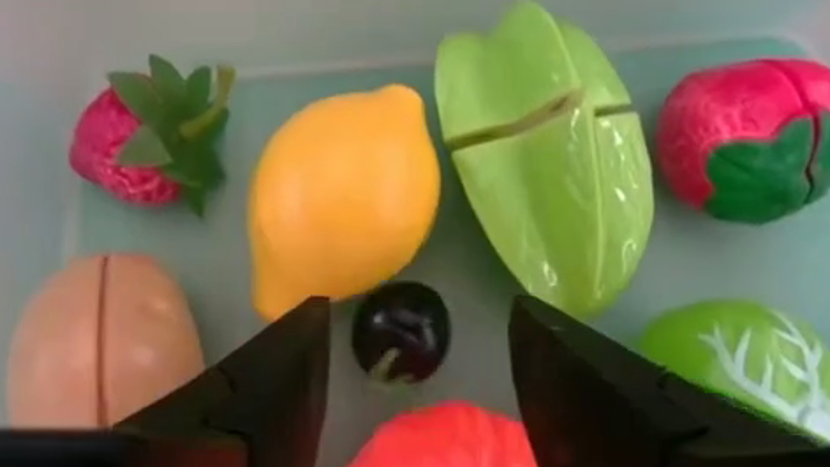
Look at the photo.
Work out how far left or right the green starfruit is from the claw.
0.029 m to the right, more or less.
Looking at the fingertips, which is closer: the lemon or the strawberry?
That would be the lemon.
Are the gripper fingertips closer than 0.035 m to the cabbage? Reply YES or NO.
NO
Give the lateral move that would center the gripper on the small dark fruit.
Something like 0.003 m to the left.
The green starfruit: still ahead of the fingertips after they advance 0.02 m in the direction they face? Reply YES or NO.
YES
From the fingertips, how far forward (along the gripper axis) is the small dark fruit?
Still 0.024 m.
